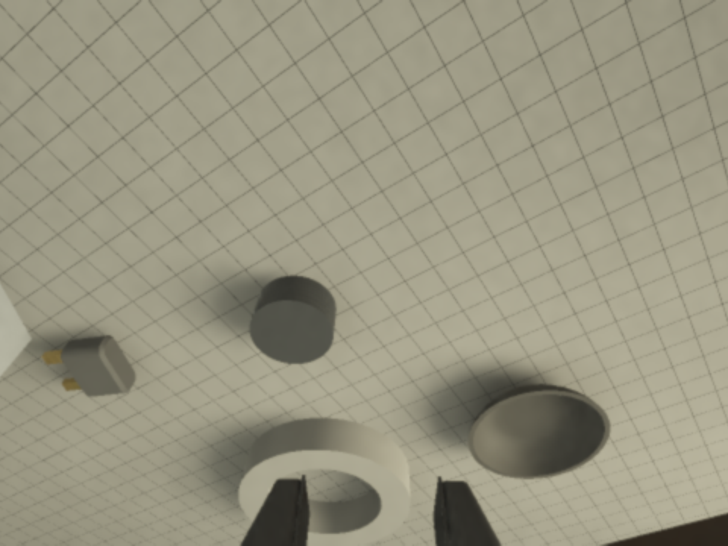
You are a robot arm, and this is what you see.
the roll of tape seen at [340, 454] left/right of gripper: left
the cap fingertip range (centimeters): 13.4
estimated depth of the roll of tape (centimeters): 30.3
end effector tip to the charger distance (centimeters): 21.4
